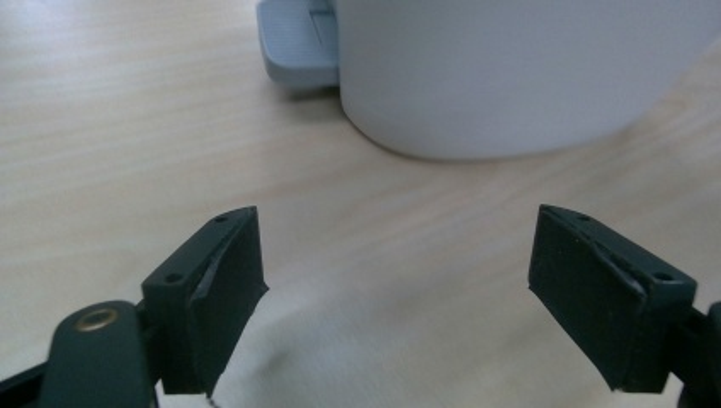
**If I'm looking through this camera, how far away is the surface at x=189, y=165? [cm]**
17.3 centimetres

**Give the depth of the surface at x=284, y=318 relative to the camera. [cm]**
13.7 centimetres

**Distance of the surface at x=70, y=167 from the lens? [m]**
0.167 metres

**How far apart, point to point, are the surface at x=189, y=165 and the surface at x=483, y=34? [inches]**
5.4 inches

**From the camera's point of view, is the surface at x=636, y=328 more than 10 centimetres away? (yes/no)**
no

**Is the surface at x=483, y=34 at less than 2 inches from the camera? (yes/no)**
no

